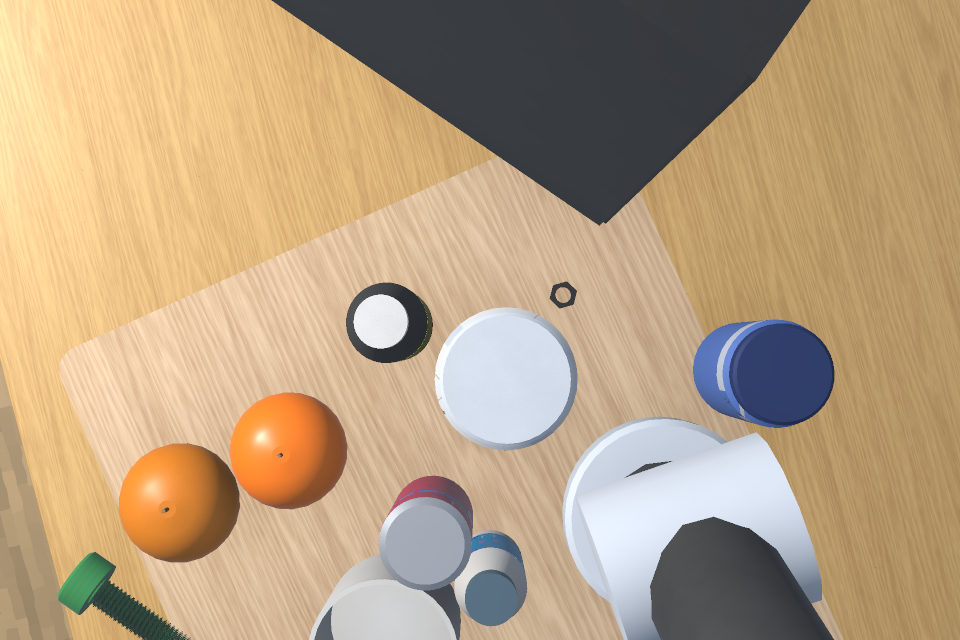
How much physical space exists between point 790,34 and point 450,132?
237mm

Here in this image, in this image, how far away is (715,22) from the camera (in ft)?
1.355

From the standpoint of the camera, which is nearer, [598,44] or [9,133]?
[598,44]

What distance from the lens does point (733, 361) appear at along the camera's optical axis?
30.46 inches

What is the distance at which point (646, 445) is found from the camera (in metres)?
0.869

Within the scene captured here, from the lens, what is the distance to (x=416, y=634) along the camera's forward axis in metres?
0.898

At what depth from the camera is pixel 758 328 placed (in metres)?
0.781

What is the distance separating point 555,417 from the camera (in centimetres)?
80.3

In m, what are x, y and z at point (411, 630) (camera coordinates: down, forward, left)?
(0.205, 0.898, 0.045)

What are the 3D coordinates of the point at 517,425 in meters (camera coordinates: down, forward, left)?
(0.062, 0.803, -0.022)

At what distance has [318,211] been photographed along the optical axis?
35.75 inches

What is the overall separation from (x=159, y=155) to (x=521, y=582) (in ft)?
1.219

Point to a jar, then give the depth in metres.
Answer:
(506, 378), 0.803 metres

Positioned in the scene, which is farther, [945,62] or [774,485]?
[945,62]

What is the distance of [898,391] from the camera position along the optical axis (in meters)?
0.906

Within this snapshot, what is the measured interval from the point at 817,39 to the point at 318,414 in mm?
414

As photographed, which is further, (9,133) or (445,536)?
(9,133)

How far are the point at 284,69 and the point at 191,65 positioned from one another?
0.062m
